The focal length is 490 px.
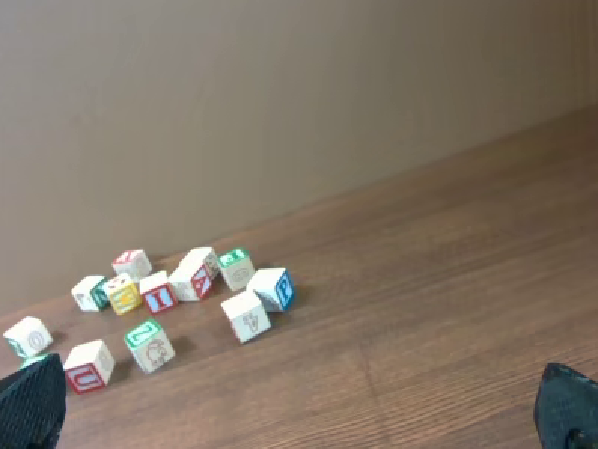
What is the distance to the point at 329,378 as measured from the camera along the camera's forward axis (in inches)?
14.46

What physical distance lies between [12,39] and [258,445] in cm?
48.3

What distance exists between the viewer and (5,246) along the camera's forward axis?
1.981 ft

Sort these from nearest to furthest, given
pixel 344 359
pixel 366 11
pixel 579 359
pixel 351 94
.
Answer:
1. pixel 579 359
2. pixel 344 359
3. pixel 366 11
4. pixel 351 94

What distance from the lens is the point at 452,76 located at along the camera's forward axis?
2.015 ft

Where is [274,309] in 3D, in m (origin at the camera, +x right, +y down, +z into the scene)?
(-0.022, 0.078, 0.455)

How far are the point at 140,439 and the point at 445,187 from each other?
0.416 meters

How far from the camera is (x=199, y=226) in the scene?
0.637m

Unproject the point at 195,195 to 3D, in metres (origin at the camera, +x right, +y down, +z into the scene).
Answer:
(-0.131, -0.038, 0.619)

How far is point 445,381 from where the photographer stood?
33.3cm

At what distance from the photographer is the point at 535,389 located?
0.306m

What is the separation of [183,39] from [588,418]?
554 millimetres

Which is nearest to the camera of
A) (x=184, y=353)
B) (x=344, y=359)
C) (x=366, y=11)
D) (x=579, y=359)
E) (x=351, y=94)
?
(x=579, y=359)

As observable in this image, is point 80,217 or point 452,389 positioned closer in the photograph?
point 452,389

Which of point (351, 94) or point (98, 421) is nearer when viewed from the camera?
point (98, 421)

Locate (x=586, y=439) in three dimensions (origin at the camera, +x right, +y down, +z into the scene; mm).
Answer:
(47, 35, 80)

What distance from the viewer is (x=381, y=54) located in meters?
0.590

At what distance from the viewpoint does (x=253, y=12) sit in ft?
1.793

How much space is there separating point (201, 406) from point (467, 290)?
234mm

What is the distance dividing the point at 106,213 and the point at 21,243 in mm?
110

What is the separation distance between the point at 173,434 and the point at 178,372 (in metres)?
0.067

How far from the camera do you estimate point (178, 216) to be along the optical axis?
0.627m
